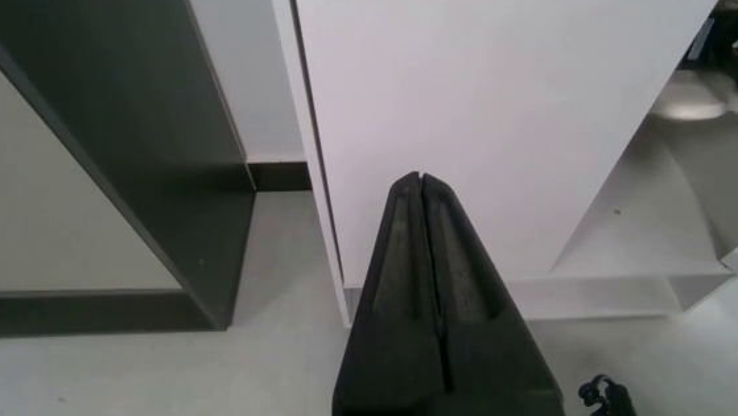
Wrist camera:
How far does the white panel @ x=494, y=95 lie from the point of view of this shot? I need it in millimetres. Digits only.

317

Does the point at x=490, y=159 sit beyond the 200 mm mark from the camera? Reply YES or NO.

YES

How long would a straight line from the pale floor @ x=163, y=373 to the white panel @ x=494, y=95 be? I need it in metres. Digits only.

0.601

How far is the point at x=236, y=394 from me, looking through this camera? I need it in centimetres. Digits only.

61.4

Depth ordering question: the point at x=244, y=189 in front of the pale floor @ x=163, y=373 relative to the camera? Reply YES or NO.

NO

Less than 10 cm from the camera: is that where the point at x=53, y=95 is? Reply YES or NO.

NO

